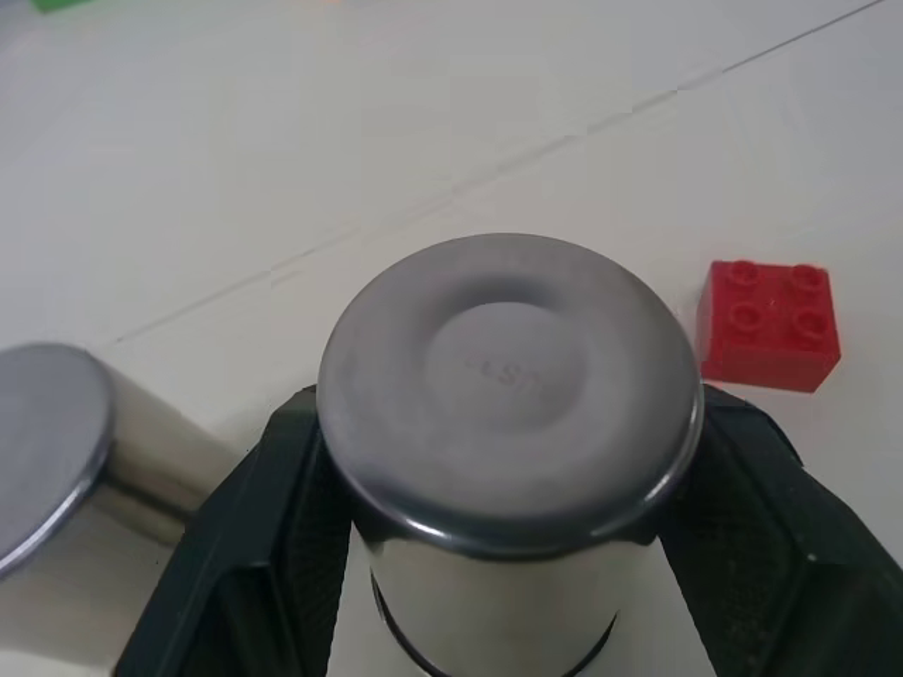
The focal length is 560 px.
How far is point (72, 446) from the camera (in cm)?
8.2
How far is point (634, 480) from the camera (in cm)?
6.2
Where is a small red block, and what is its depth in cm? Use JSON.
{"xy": [766, 327], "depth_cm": 14.3}
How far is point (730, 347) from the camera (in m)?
0.142
